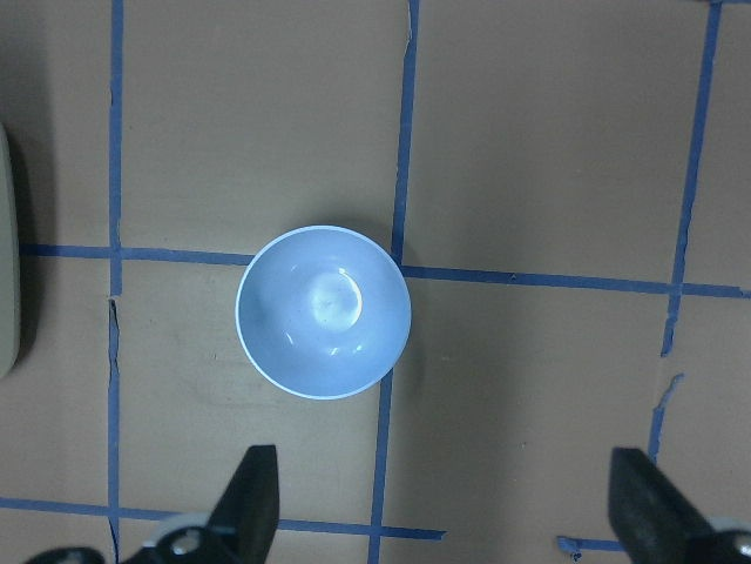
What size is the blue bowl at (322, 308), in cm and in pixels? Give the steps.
Real size ≈ 13.5 cm
Opposite edges: (236, 312), (410, 312)
Size in the image = 410 - 236 = 174 px
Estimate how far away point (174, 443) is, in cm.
49.7
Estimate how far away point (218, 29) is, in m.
0.45
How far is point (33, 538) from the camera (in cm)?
51.2
